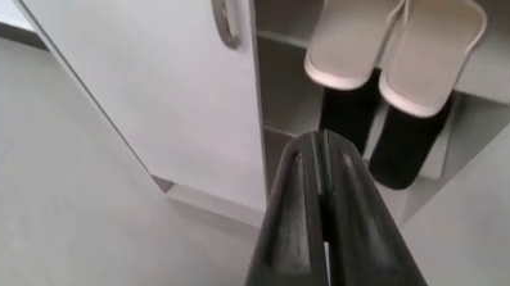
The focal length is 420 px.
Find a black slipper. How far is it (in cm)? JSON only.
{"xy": [410, 132], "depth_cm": 63.1}
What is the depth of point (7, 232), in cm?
105.6
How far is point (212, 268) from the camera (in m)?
1.020
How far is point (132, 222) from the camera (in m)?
1.046
